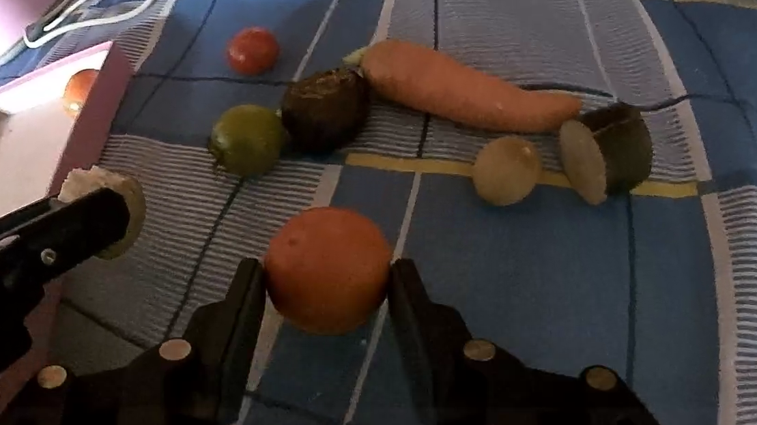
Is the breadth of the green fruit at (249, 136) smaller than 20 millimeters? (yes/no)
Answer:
No
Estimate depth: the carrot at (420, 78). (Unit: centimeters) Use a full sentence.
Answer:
The depth of the carrot at (420, 78) is 18 centimeters.
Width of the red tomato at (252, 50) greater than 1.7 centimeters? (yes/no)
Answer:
Yes
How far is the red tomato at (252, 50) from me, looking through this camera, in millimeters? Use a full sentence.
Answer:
Relative to the camera, the red tomato at (252, 50) sits at a depth of 231 millimeters.
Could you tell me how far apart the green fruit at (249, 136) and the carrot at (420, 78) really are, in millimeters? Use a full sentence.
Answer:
The actual distance between the green fruit at (249, 136) and the carrot at (420, 78) is close to 79 millimeters.
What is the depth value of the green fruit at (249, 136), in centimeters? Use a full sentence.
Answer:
The green fruit at (249, 136) has a depth from the camera of 18 centimeters.
